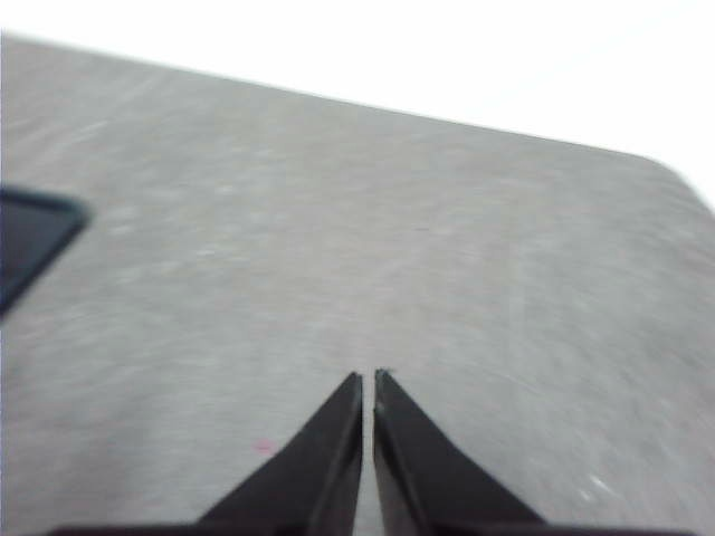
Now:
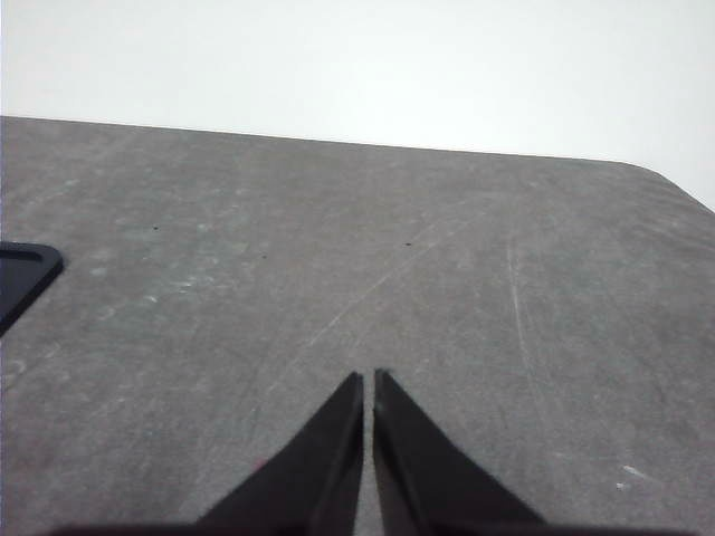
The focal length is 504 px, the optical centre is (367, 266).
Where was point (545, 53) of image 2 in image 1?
[587, 37]
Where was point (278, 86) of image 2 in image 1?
[309, 40]
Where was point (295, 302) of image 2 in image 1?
[307, 281]
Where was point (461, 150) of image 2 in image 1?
[487, 126]
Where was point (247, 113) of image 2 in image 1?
[275, 64]
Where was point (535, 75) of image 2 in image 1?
[573, 58]
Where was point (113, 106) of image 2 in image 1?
[141, 42]
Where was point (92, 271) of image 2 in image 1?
[115, 230]
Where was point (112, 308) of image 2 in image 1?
[134, 271]
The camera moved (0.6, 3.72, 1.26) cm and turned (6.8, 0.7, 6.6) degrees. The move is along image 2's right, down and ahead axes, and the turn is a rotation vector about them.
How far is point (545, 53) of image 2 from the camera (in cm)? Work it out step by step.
Match in image 1: (587, 37)
Lens distortion: small
Corrected for the turn = (587, 37) rotated by (-6.8, -0.7, -6.6) degrees = (547, 85)
Shift in y = 85 - 53 = 32 px
Pixels from centre = 85 - 266 = -181 px
Depth = (focal length × move down - pixels from centre × move ahead) / shift = (504 × 3.72 - (-181) × 1.26) / 32 = (1874.88 - (-228.06)) / 32 = 2102.94 / 32 = 65.7 cm
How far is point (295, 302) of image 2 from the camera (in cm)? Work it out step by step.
Match in image 1: (307, 281)
Lens distortion: small
Corrected for the turn = (307, 281) rotated by (-6.8, -0.7, -6.6) degrees = (306, 349)
Shift in y = 349 - 302 = 47 px
Pixels from centre = 349 - 266 = 83 px
Depth = (focal length × move down - pixels from centre × move ahead) / shift = (504 × 3.72 - 83 × 1.26) / 47 = (1874.88 - 104.58) / 47 = 1770.3 / 47 = 37.7 cm
